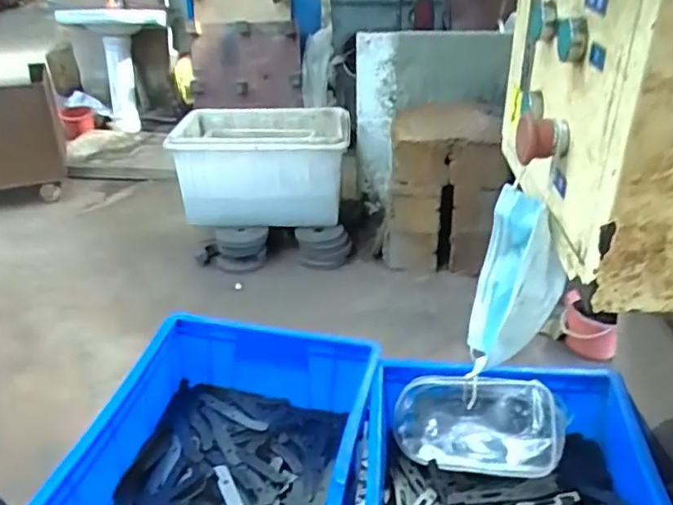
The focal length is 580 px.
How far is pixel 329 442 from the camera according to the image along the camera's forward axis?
0.803m

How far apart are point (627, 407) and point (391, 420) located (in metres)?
0.279

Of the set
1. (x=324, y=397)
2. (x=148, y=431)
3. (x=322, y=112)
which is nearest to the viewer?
(x=148, y=431)

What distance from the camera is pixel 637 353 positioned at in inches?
25.27

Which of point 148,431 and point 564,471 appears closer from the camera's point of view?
point 564,471

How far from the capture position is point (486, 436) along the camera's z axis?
27.58 inches

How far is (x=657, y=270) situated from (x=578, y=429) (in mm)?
455

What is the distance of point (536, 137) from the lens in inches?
16.71

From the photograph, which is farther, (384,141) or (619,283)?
(384,141)

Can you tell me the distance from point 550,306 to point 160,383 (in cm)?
52.3

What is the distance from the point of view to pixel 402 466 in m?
0.715

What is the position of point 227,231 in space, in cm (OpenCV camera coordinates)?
(-42.0, -8.1, 225.1)

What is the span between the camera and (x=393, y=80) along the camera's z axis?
2.421m

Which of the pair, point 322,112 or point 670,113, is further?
point 322,112

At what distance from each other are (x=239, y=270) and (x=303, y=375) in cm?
151.2

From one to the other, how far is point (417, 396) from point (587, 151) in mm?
446

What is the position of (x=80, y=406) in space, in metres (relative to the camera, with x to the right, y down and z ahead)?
(-0.850, 0.511, 1.947)

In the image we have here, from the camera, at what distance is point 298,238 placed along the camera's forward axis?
2.352 meters

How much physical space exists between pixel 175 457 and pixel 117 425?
0.273 feet

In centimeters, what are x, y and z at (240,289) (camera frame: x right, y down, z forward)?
(-37.6, 14.6, 228.9)

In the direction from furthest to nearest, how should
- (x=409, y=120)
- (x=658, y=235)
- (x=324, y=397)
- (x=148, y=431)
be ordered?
(x=409, y=120) → (x=324, y=397) → (x=148, y=431) → (x=658, y=235)

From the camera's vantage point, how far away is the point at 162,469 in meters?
0.706

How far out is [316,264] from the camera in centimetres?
229.5
